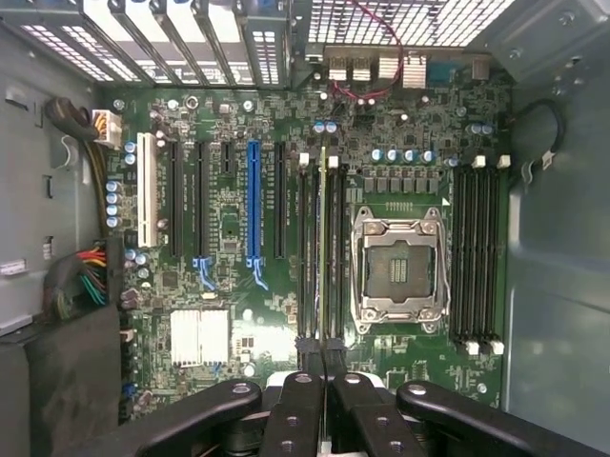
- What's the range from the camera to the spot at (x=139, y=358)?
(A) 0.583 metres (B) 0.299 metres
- (B)
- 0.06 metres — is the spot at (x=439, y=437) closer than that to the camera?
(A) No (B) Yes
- (A)
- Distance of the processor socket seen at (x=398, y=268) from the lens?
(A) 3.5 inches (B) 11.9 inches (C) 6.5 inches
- (B)
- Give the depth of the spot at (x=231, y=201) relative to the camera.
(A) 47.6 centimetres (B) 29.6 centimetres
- (B)
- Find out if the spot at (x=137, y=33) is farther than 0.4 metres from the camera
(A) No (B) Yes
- (A)
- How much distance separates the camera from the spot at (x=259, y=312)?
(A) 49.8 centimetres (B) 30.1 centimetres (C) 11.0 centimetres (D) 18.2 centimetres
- (B)
